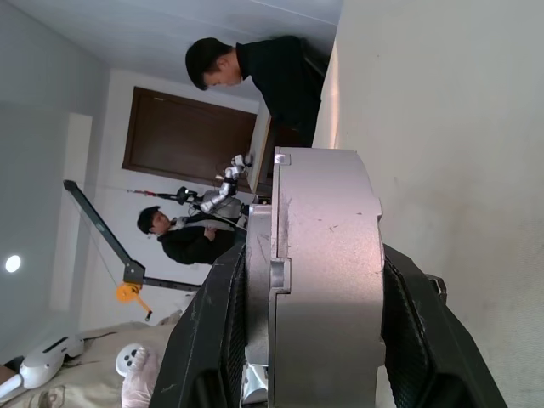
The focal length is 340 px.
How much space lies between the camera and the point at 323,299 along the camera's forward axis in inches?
2.70

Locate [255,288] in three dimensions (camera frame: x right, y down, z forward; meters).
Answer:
(-0.004, 0.020, 0.080)

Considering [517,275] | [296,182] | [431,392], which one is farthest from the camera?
[517,275]

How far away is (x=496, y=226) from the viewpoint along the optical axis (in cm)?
17.0

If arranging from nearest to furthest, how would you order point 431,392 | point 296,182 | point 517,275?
point 431,392, point 296,182, point 517,275

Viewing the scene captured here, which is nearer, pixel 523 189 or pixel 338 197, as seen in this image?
pixel 338 197

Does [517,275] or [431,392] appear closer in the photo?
[431,392]

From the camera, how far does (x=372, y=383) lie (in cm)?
7.0

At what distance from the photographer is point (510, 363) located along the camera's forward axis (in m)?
0.149

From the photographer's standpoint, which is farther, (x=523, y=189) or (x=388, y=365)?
(x=523, y=189)

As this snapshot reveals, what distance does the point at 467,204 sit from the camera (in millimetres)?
192

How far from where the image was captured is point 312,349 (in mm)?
69

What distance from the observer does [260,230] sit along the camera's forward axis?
87mm

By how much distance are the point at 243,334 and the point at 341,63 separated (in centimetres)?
52.6

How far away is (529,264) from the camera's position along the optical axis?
15.0 centimetres

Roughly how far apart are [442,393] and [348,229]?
0.116 feet

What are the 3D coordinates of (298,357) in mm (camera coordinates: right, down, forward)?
(6, 32, 70)

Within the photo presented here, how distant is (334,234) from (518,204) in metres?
0.136

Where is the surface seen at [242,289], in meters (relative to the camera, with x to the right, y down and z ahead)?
(-0.007, 0.020, 0.079)

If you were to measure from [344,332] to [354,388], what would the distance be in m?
0.013

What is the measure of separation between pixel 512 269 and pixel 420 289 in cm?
11.8

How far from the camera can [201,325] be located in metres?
0.065
